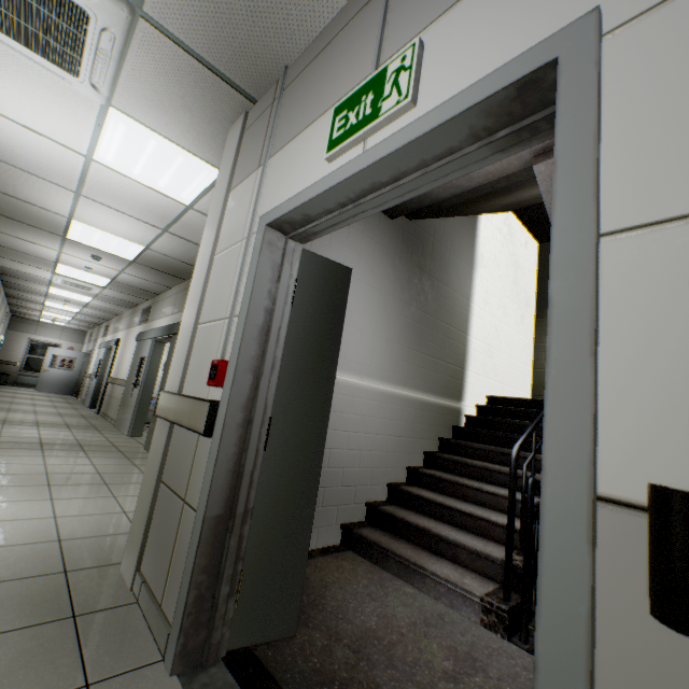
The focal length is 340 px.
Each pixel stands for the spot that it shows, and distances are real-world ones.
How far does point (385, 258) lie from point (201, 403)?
8.57 feet

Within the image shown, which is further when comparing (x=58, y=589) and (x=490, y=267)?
(x=490, y=267)

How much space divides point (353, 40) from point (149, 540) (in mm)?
2916

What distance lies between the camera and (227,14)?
197cm

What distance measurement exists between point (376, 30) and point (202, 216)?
133 inches

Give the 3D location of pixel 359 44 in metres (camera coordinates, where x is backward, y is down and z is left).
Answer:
(-1.62, -1.41, -0.07)

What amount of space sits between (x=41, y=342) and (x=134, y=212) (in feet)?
60.2

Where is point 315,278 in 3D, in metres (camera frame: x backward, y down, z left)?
(-2.05, -0.39, 0.17)

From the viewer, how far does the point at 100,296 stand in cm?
962

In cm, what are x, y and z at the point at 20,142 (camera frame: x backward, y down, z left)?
(-340, -199, 319)

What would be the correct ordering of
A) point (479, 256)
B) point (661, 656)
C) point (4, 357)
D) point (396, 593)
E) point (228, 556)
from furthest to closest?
1. point (4, 357)
2. point (479, 256)
3. point (396, 593)
4. point (228, 556)
5. point (661, 656)

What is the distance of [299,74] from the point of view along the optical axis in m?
2.06

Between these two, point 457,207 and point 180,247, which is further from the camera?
point 180,247

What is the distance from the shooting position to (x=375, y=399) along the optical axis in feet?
11.7

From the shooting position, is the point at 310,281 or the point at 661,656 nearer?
the point at 661,656

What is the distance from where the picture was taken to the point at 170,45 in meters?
2.20

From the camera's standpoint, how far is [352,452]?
10.9 feet

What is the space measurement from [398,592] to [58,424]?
820cm

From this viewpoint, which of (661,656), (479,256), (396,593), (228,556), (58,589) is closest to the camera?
(661,656)

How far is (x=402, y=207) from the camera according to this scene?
142 inches

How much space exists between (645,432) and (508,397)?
483 cm

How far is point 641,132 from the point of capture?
27.0 inches

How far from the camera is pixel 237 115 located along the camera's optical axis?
8.75 ft
